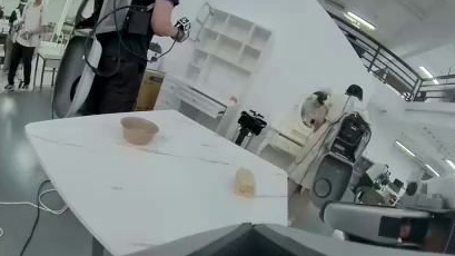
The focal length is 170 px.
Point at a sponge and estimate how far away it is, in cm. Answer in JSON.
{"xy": [244, 184], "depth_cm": 47.4}
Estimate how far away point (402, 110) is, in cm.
359.8
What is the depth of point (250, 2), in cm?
204.9
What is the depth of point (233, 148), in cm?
77.0
